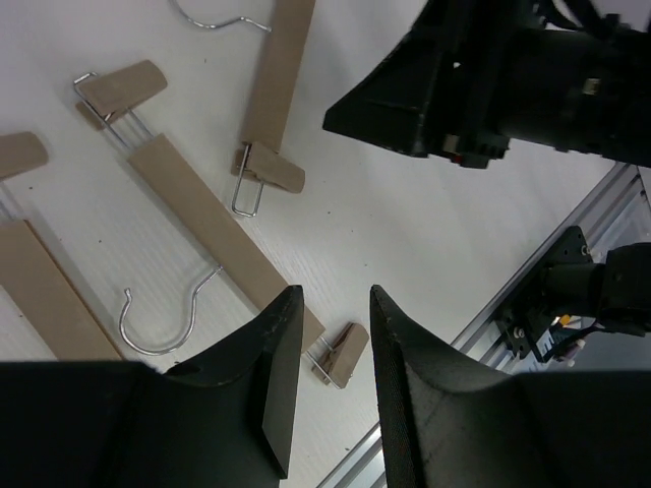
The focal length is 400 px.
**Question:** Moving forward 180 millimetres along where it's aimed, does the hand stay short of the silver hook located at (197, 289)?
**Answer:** no

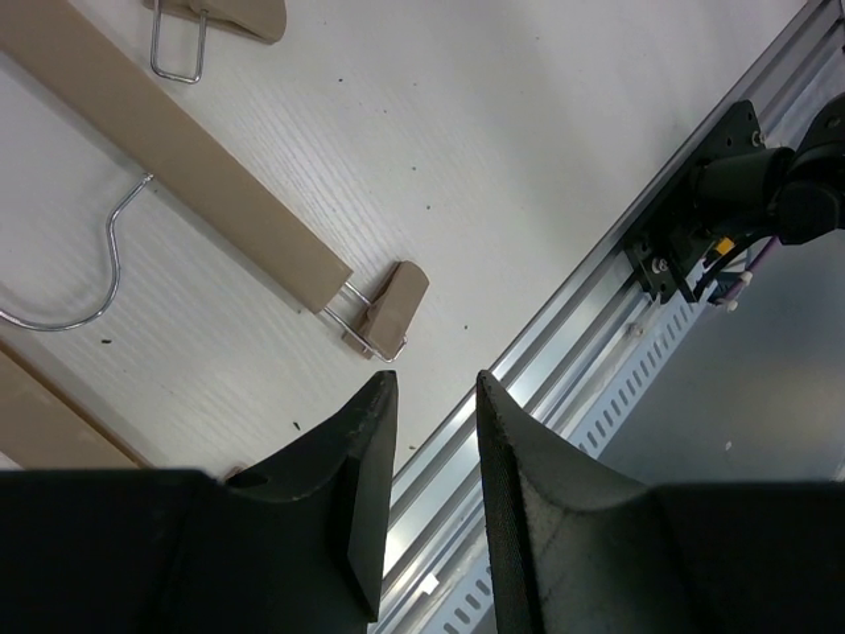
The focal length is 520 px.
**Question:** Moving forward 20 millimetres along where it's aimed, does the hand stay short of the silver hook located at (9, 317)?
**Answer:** yes

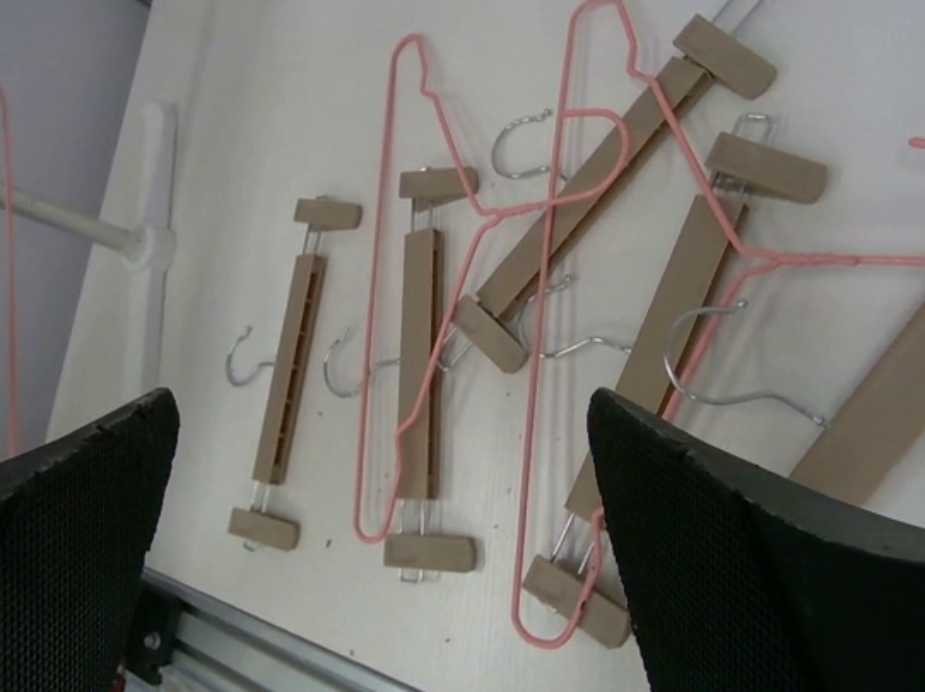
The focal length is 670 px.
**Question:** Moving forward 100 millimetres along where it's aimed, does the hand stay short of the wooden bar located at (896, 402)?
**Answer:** no

